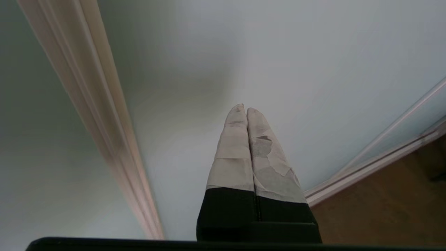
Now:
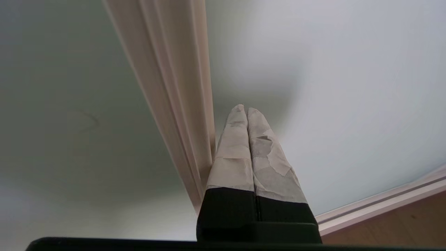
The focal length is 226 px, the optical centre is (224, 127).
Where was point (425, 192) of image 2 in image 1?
[337, 188]
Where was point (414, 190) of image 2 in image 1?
[329, 187]
